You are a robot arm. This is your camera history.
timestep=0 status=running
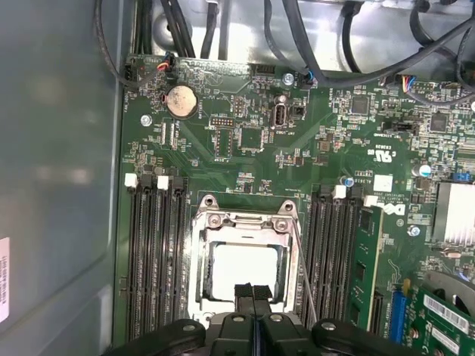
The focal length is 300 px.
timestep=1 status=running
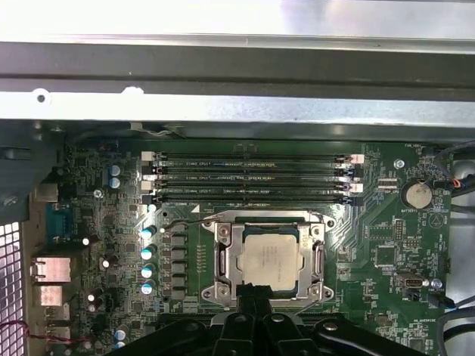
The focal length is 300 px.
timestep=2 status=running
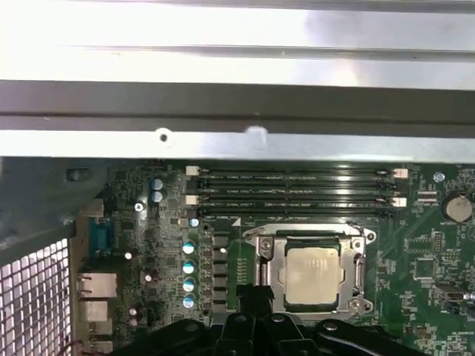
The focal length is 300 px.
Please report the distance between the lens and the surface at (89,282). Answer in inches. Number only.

8

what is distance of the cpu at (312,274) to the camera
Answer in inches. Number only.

9

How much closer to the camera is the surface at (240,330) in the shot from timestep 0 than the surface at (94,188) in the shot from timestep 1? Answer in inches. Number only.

5

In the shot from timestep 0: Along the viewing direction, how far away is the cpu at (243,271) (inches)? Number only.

8

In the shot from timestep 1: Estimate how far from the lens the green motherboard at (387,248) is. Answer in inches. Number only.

9

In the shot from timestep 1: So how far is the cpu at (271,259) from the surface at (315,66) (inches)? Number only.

7

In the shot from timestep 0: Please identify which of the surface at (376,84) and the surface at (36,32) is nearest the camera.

surface at (36,32)

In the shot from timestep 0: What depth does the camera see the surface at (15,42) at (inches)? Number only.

4

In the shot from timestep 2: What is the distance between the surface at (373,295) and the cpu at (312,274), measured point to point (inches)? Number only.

2

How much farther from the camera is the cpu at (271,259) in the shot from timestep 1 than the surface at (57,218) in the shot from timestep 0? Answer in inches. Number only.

3

